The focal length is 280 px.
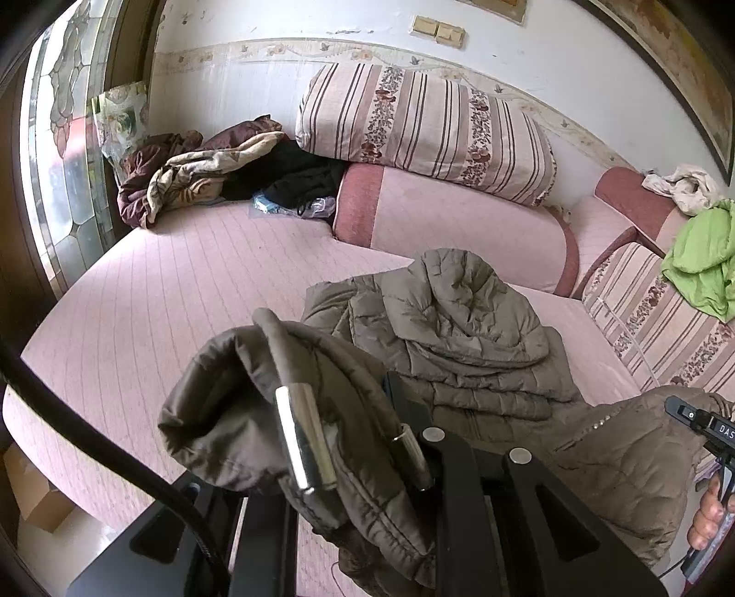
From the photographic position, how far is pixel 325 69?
64.2cm

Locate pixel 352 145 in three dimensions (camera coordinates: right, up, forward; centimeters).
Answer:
(-3.6, 44.9, 69.0)

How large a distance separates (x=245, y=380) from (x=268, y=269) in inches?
20.79

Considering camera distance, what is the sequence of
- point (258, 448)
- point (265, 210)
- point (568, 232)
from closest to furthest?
1. point (258, 448)
2. point (265, 210)
3. point (568, 232)

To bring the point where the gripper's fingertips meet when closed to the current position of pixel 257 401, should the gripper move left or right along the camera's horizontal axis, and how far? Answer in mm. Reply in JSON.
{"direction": "left", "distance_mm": 28}

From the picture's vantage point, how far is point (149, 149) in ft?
2.059

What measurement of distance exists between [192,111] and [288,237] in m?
0.772

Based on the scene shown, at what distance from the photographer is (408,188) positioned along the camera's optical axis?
2.355 feet

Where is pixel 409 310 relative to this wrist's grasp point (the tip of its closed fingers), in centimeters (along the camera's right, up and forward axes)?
(6.1, 3.1, 25.3)

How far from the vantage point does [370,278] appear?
473 millimetres

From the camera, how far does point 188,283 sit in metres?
0.471

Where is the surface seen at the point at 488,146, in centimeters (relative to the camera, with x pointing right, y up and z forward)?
(34.6, 45.5, 65.0)

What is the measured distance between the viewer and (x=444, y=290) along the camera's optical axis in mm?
417

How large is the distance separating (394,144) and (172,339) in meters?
0.689

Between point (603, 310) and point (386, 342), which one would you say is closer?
point (386, 342)

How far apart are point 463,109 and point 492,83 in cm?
24.5

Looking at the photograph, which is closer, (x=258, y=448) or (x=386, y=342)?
(x=258, y=448)

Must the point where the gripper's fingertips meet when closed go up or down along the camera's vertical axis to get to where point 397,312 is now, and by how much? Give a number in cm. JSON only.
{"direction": "up", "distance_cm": 2.8}

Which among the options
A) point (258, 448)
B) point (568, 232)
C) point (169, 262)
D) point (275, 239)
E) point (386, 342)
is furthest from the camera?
point (568, 232)

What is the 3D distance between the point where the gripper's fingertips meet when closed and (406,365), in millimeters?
231

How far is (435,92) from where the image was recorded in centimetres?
65.0

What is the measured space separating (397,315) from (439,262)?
0.456 ft

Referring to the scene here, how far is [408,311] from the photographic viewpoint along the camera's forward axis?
38.2 centimetres

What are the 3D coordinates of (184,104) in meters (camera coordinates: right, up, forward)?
(-0.715, 0.803, 0.726)

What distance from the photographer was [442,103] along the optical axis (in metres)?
0.649

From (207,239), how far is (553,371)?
77.7cm

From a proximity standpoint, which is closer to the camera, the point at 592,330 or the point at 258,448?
the point at 258,448
